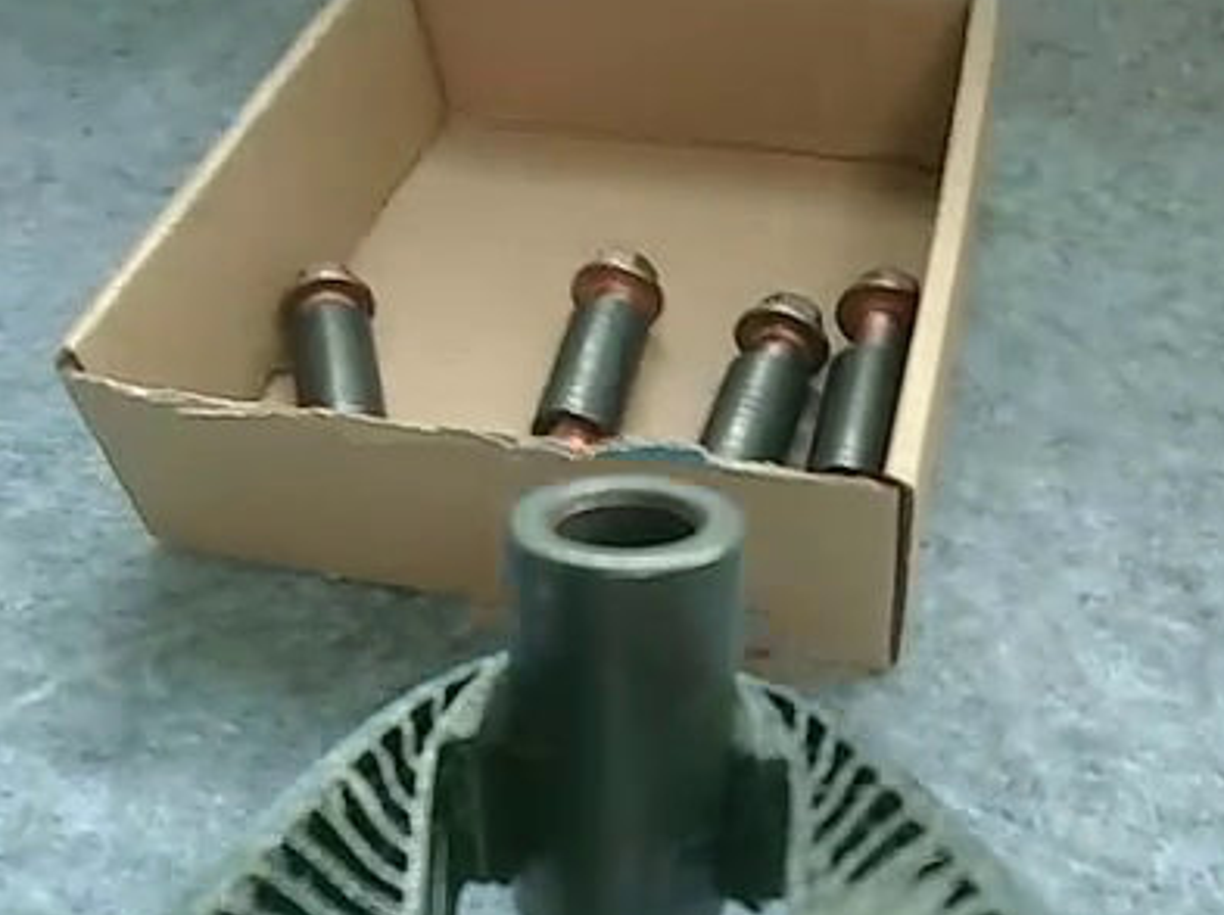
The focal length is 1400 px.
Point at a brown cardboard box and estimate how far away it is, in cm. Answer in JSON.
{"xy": [450, 502], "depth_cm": 24.6}
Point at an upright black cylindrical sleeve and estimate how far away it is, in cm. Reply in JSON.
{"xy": [624, 658], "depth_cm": 10.2}
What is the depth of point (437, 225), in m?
0.350
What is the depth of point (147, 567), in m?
0.282
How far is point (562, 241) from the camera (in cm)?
34.3
